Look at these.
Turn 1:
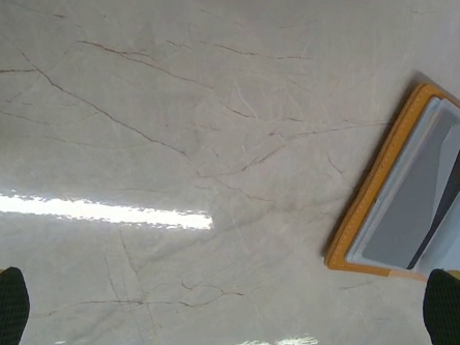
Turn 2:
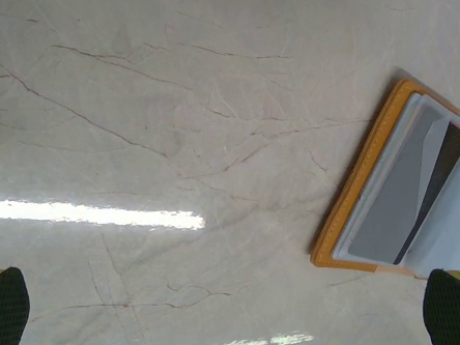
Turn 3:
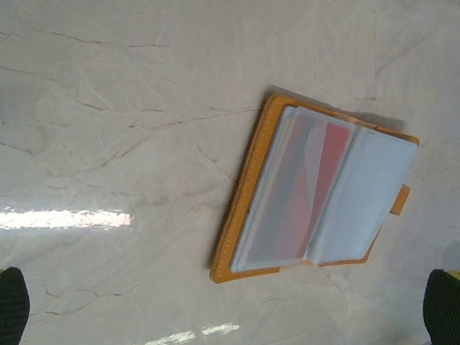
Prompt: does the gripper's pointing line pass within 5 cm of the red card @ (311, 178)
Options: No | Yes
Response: No

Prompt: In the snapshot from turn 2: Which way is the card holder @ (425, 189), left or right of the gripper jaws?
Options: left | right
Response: right

